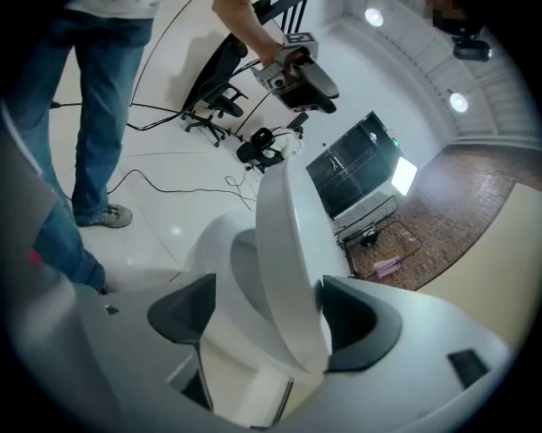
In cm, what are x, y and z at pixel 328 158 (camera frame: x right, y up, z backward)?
(192.5, 176.0, -363.6)

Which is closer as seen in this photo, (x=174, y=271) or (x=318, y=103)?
(x=318, y=103)

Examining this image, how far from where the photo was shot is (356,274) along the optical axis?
2.144 m

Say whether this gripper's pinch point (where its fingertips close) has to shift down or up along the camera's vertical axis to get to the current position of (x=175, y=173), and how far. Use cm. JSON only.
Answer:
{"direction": "up", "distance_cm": 33.4}

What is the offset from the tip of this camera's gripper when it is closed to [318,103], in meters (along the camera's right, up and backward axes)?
(0.100, 0.256, -0.076)

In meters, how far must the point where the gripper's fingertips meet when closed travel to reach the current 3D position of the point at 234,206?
0.950

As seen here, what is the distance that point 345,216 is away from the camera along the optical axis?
382.2 centimetres

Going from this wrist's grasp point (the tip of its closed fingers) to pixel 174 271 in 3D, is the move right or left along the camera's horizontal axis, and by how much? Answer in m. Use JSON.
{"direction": "left", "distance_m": 0.391}

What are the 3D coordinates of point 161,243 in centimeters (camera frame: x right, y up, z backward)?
(-48.0, -13.5, -48.0)

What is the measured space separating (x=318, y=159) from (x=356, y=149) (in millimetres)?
1230

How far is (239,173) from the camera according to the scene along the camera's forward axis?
140.9 centimetres

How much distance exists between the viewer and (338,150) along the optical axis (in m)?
3.435

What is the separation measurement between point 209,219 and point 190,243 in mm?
210

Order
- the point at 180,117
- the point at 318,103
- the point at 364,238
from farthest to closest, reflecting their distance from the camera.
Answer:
the point at 364,238 → the point at 180,117 → the point at 318,103

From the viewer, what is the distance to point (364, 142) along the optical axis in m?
3.061

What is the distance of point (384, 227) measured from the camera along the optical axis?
2482 millimetres

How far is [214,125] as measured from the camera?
5.490ft

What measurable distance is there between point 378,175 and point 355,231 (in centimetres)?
208.2

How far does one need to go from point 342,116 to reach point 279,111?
2.383 meters

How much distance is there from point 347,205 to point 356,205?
0.935 feet

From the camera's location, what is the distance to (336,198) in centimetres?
400.6

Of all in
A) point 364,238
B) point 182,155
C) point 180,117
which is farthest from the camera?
point 364,238

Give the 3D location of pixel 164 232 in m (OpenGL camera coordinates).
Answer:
(-0.492, -0.086, -0.520)

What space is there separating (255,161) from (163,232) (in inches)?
69.70

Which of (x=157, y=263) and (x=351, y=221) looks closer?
(x=157, y=263)

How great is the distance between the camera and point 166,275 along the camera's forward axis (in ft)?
1.391

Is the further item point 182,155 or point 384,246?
point 384,246
